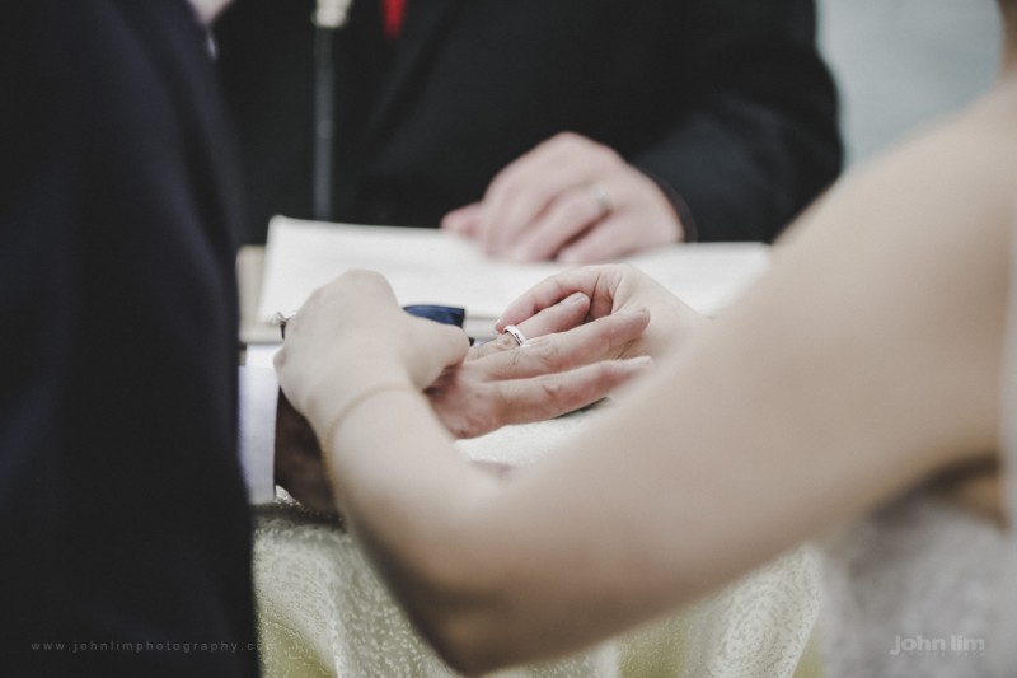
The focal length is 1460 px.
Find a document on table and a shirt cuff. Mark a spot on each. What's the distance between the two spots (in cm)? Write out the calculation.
Document on table: at (472, 270), depth ≈ 124.7 cm
Shirt cuff: at (258, 433), depth ≈ 93.3 cm
Difference in the image plane ≈ 17.6 cm
Depth difference = 124.7 − 93.3 = 31.4 cm
Straight-line distance = √(difference in the image plane² + depth difference²) = √(17.6² + 31.4²) = 36.0 cm
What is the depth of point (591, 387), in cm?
85.1
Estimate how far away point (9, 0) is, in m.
0.740
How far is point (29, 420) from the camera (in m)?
0.747
